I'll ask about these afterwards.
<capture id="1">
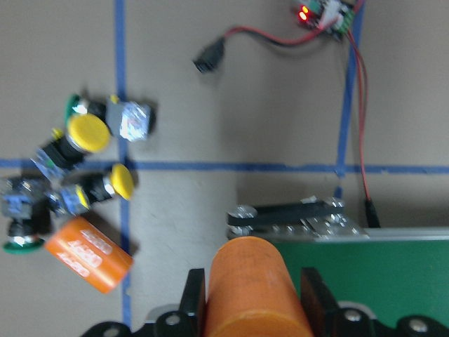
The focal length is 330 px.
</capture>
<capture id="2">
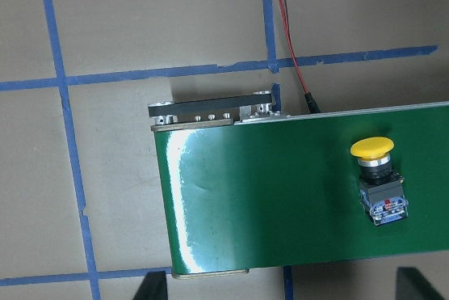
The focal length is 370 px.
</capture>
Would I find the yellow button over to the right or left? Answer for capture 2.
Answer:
right
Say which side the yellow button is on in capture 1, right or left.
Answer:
left
